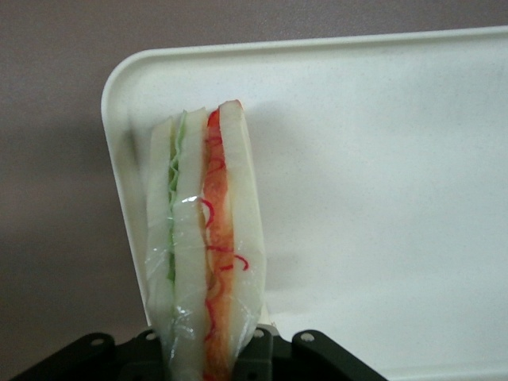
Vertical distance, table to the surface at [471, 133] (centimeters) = 0.0
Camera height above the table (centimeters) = 19.3
